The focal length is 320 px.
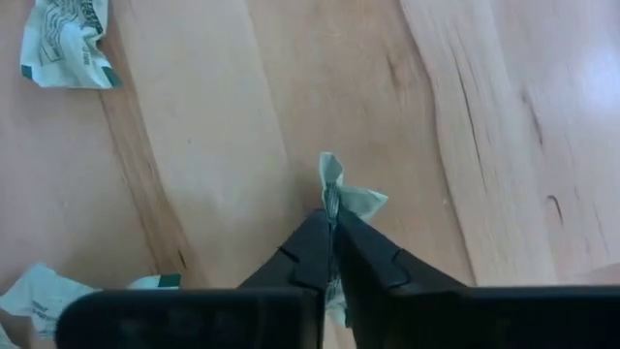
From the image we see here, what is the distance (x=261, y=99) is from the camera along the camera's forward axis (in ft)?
0.361

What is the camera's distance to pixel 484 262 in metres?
0.117

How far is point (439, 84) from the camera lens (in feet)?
0.377

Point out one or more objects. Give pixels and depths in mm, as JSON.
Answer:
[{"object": "Stevia sachet", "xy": [341, 198], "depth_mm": 109}]

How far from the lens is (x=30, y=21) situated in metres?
0.094

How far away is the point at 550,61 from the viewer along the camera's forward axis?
0.387 ft

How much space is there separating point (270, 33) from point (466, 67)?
0.072 metres

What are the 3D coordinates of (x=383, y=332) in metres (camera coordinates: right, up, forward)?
(0.015, -0.031, 0.062)

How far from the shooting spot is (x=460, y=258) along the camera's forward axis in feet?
0.382

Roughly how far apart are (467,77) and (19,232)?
16.5cm

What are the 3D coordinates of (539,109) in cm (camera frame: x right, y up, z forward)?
(8.8, 2.4, 11.8)

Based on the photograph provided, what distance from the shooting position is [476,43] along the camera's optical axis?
116 mm

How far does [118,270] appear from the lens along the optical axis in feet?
0.351

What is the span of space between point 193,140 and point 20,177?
2.27 inches

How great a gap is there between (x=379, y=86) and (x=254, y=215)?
6.4cm
